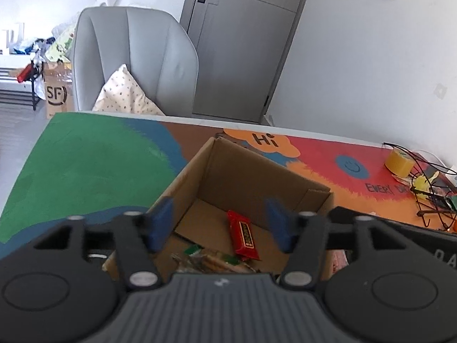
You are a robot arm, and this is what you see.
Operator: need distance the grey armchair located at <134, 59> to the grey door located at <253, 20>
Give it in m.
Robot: 1.29 m.
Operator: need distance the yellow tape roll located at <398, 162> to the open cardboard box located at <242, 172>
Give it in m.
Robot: 0.52 m.
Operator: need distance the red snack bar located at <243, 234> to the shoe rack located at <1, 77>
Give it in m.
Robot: 2.18 m.
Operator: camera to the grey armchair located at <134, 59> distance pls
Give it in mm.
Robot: 834 mm.
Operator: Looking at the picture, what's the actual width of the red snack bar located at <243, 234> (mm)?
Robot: 25 mm.
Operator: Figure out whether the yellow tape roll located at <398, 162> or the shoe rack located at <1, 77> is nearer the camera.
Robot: The yellow tape roll.
